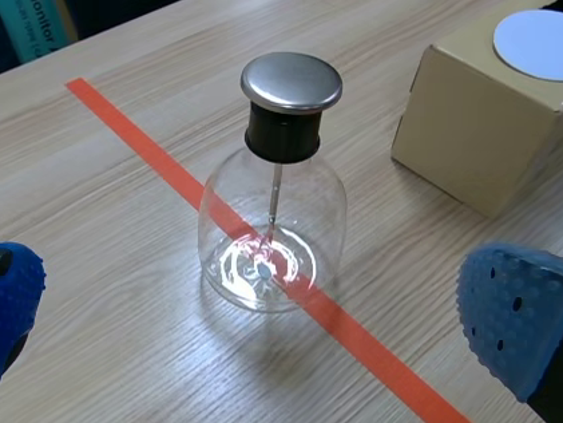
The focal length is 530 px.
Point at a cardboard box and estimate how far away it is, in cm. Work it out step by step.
Position in the image: (480, 126)
Edge pixels: (457, 30), (553, 146)
Size in the image = √((553 - 457)² + (146 - 30)²) = 151 px
Physical size ≈ 10.1 cm
Distance = focal length × physical size / size in the image = 530 × 10.1 / 151 = 35.5 cm
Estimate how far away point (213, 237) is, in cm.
32.1
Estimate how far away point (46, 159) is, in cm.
45.2
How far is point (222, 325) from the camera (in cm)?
34.4
